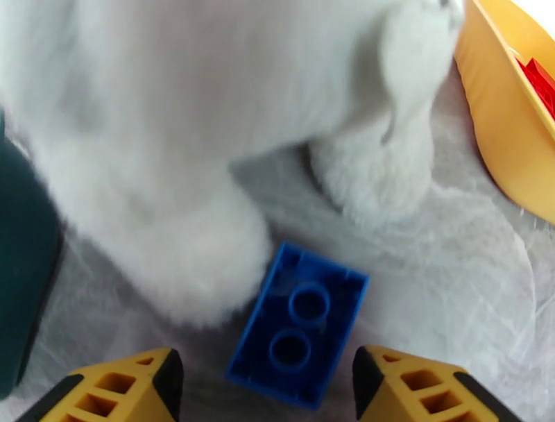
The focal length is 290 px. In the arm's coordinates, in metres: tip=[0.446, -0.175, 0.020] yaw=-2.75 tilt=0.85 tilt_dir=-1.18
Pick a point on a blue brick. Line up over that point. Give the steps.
Blue brick: at (299, 324)
Going straight down, the gripper lands at: (276, 361)
Gap right in the picture ≈ 0.007 m
Gap up in the picture ≈ 0.013 m
Picture right, in the arm's axes = (cos(yaw), sin(yaw)) = (cos(-2.75), sin(-2.75)) = (-0.924, -0.382)
Picture up, in the arm's axes = (-sin(yaw), cos(yaw)) = (0.382, -0.924)
Move = gap right * picture right + gap up * picture up = 0.007 * (-0.924, -0.382) + 0.013 * (0.382, -0.924) = (-0.002, -0.015) m
Target = tip + move = (0.446, -0.175) + (-0.002, -0.015) = (0.444, -0.190) m
Distance to move = sqrt((-0.002)^2 + (-0.015)^2) = 0.015 m
Lined up to begin with (within 0.02 m)? 0.015 < 0.02, so yes
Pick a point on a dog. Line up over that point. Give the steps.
Dog: at (160, 125)
Going straight down, the gripper lands at: (276, 361)
Gap right in the picture ≈ -0.019 m
Gap up in the picture ≈ 0.039 m
Picture right, in the arm's axes = (cos(yaw), sin(yaw)) = (cos(-2.75), sin(-2.75)) = (-0.924, -0.382)
Picture up, in the arm's axes = (-sin(yaw), cos(yaw)) = (0.382, -0.924)
Move = gap right * picture right + gap up * picture up = -0.019 * (-0.924, -0.382) + 0.039 * (0.382, -0.924) = (0.032, -0.029) m
Target = tip + move = (0.446, -0.175) + (0.032, -0.029) = (0.478, -0.204) m
Distance to move = sqrt(0.032^2 + (-0.029)^2) = 0.043 m
Lined up to begin with (within 0.02 m)? 0.043 >= 0.02, so no
